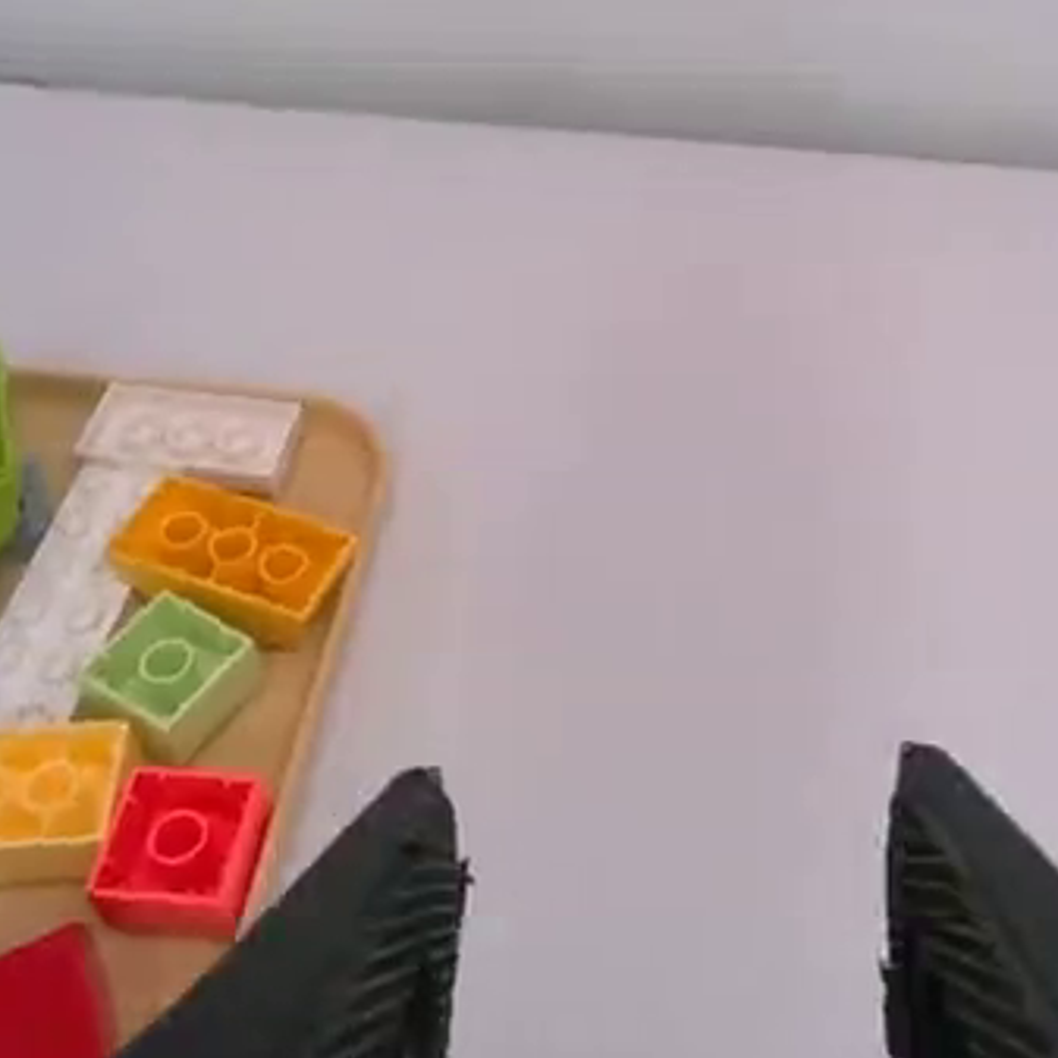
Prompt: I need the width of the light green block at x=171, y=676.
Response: ~3.7 cm

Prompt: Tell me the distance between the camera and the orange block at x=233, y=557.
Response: ~35.6 cm

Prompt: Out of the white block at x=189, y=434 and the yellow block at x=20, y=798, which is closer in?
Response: the yellow block

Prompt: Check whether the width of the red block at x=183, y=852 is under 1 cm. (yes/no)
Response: no

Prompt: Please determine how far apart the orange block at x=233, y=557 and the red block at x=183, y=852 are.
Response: ~9.0 cm

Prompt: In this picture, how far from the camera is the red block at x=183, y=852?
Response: ~29.1 cm

